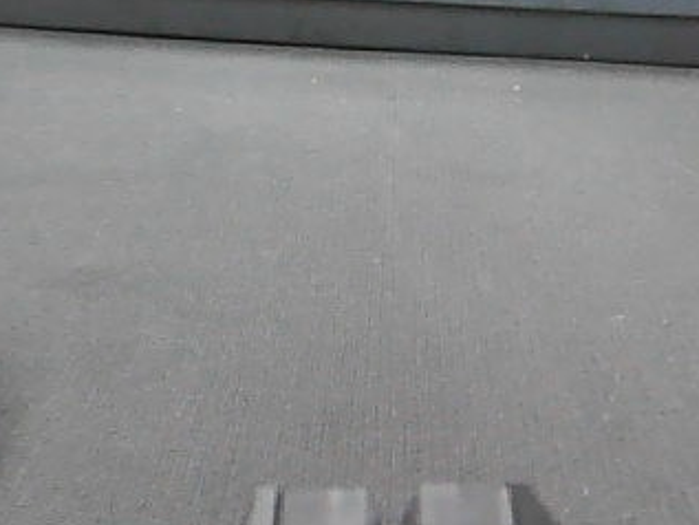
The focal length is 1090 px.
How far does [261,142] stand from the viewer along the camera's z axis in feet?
2.243

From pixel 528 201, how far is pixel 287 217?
0.445 feet

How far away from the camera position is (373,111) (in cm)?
74.9

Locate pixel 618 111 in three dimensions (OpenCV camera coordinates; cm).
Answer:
(19.0, -10.7, 76.6)

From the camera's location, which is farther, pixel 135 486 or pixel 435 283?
pixel 435 283

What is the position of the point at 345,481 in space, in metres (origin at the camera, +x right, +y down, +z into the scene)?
(-0.001, 0.073, 0.362)

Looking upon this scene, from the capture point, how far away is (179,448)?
37.9cm

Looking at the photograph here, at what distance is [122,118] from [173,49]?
189 mm

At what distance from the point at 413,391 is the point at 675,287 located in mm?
162

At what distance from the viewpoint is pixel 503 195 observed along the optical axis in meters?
0.612

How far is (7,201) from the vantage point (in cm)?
58.2

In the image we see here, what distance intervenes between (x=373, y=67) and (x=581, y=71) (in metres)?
0.165

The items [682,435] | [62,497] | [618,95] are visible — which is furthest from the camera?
[618,95]

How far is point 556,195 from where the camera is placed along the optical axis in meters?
0.615

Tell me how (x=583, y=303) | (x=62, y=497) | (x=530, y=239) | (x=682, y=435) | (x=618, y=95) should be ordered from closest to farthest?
1. (x=62, y=497)
2. (x=682, y=435)
3. (x=583, y=303)
4. (x=530, y=239)
5. (x=618, y=95)

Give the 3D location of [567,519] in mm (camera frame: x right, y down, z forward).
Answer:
(70, 83, 349)

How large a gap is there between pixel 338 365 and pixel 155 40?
55.0cm

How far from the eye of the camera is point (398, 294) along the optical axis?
493mm

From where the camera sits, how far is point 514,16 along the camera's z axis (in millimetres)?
862

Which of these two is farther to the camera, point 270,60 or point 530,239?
point 270,60

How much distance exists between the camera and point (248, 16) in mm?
871

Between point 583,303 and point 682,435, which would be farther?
point 583,303

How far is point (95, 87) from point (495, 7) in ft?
1.031
